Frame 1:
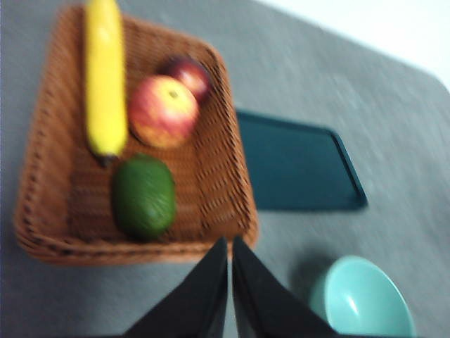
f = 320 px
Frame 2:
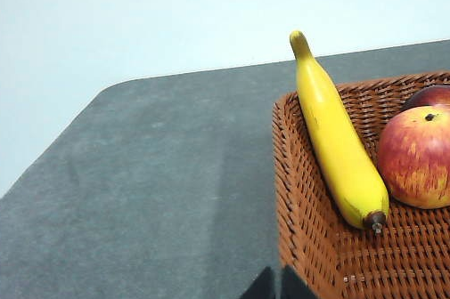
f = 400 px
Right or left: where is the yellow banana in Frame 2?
right
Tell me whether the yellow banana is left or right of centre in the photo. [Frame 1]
left
